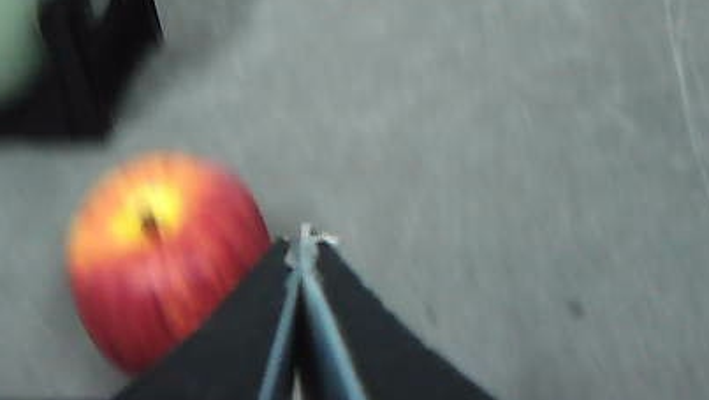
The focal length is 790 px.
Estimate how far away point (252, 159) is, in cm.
39.4
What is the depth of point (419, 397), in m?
0.075
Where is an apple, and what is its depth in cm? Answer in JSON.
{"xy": [168, 231], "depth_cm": 26.2}
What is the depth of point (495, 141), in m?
0.380
